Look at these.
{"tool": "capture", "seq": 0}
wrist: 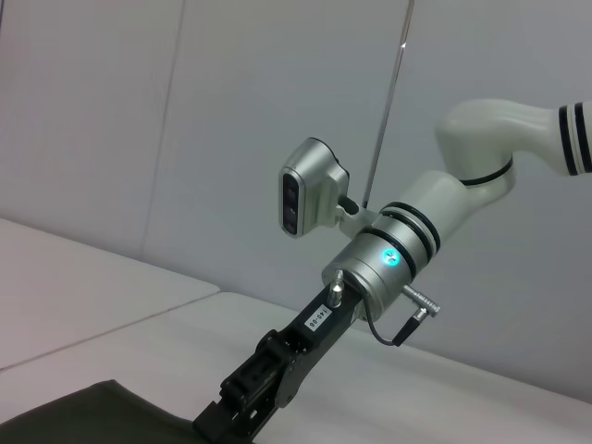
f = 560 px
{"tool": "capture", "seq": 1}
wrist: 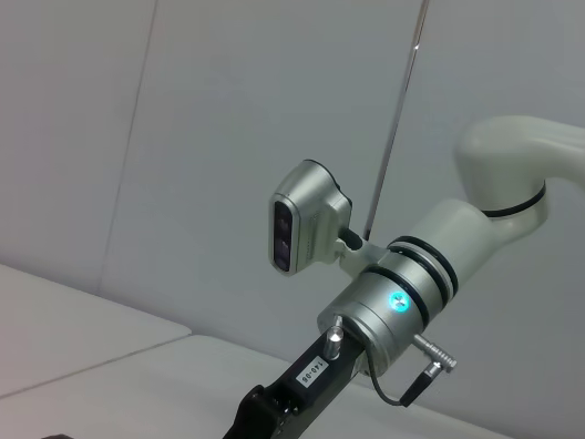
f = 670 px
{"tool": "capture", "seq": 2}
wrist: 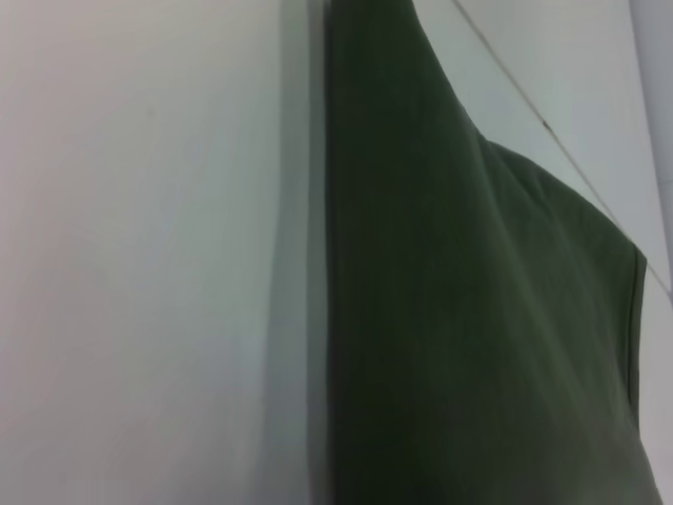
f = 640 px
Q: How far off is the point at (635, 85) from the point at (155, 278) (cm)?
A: About 88.1 cm
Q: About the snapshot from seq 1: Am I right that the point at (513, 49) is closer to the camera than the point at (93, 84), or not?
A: Yes
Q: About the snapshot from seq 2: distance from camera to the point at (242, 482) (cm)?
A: About 16.5 cm
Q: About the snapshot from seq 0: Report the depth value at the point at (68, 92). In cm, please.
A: About 103.1 cm
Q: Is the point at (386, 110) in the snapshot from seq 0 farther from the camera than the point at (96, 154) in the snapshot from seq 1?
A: No
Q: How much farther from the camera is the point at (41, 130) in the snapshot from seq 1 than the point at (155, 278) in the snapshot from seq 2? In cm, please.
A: 87.3 cm
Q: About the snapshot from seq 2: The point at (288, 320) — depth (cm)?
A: About 19.1 cm
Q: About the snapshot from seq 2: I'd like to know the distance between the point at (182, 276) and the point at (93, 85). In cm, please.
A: About 5.0 cm
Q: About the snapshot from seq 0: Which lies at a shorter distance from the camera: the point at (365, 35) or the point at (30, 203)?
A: The point at (365, 35)
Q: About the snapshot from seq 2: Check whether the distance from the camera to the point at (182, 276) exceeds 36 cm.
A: No
